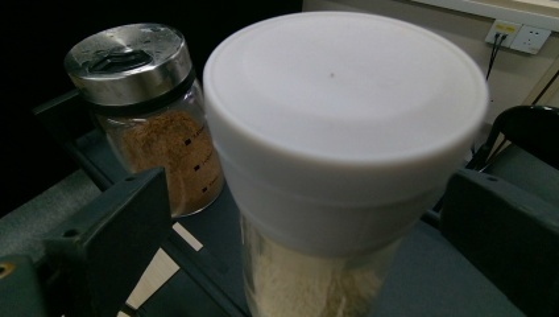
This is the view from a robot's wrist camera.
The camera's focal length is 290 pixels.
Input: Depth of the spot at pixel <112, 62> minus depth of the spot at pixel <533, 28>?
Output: -96.9 centimetres
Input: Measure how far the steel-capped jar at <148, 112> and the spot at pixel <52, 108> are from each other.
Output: 15.7 centimetres
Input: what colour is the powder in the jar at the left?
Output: Brown
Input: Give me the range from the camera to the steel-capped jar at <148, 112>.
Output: 14.6 centimetres
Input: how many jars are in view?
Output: Two
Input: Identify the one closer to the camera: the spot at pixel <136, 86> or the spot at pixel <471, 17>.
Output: the spot at pixel <136, 86>
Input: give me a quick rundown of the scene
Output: Two clear containers stand close to the camera, a big one with a white lid in front and one with a shiny metal lid behind it to the left. Dark gripper parts show at both sides of the frame. In the background there's a pale wall with a power socket and a dark chair at the right.
